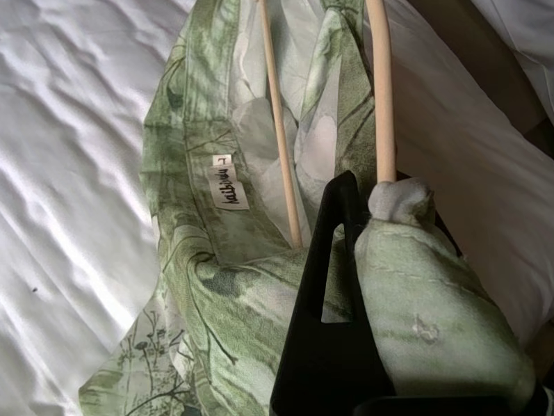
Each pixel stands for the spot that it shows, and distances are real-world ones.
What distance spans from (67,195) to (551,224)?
52.7cm

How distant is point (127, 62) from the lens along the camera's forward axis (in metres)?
0.487

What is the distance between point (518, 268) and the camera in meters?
0.480

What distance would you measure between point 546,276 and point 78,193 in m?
0.503

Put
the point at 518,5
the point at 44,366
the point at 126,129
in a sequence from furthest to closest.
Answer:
the point at 518,5, the point at 126,129, the point at 44,366

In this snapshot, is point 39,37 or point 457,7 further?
point 457,7

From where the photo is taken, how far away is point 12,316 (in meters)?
0.378

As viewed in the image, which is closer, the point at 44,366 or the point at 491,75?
the point at 44,366

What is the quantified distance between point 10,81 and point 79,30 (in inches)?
3.39

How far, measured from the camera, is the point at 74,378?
354mm

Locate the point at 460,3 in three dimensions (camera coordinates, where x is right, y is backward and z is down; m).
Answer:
(0.469, -1.095, -0.523)

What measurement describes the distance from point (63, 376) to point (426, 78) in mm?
501

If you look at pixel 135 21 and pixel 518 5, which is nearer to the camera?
pixel 135 21

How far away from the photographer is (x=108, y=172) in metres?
0.434

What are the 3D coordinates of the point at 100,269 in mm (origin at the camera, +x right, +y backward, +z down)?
(-148, -401, 52)

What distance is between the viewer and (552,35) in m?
0.978

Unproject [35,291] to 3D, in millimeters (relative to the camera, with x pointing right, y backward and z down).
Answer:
(-193, -388, 68)

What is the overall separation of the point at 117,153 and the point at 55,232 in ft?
0.296

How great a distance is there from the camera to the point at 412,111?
0.530 metres

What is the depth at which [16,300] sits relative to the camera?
383 mm

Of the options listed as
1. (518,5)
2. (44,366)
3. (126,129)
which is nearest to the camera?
(44,366)

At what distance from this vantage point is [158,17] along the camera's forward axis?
1.686 ft

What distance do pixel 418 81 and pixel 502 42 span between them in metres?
0.725
